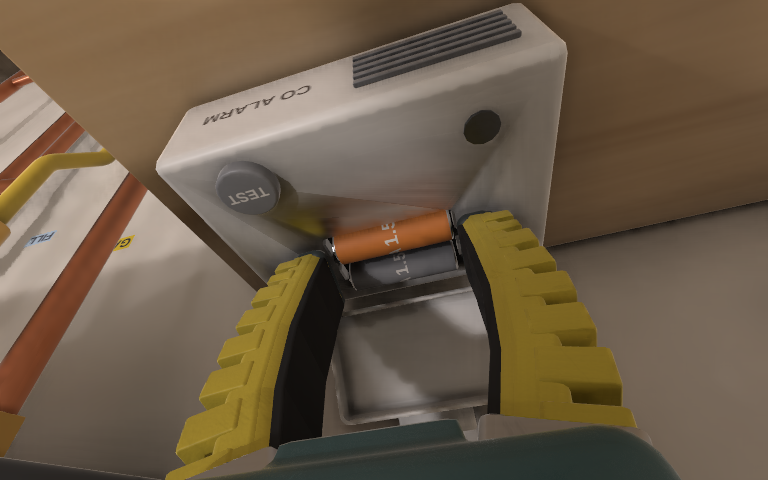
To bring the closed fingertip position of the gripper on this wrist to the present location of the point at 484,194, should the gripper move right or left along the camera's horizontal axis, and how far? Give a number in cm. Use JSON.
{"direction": "right", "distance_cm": 3.2}

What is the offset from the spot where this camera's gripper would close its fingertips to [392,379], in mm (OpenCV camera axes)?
(-1, 55, 24)

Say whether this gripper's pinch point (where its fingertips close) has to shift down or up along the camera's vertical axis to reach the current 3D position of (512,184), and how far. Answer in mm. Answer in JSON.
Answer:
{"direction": "up", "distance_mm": 32}

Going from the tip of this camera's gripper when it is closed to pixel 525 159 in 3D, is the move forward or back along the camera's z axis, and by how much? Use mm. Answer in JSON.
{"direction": "back", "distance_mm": 23}

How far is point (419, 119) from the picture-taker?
10.3 cm

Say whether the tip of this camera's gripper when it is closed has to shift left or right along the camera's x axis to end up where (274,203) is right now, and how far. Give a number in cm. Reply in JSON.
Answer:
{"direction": "left", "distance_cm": 4.3}

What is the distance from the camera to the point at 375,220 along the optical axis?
5.26 inches

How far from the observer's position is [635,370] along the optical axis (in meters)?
0.17

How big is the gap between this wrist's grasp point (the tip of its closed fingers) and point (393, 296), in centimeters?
9.6

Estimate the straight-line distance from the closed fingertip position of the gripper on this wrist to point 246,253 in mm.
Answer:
63

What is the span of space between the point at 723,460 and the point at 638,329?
0.06 metres

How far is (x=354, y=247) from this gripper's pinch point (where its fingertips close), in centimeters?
1.9

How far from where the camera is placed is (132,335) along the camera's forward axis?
27.4cm

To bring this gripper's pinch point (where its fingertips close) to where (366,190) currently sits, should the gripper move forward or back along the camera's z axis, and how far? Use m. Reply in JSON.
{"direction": "back", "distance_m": 0.018}

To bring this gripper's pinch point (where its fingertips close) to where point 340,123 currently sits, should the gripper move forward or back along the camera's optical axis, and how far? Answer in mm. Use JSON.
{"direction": "back", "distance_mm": 38}

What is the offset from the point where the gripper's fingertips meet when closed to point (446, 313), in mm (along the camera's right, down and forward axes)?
(24, 23, 24)

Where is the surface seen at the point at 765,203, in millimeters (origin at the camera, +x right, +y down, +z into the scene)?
(226, -22, 203)

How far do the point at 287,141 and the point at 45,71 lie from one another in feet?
0.32

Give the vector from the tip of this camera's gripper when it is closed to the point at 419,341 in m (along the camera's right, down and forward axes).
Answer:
(0.012, 0.037, 0.024)

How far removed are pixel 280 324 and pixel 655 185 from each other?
204 mm
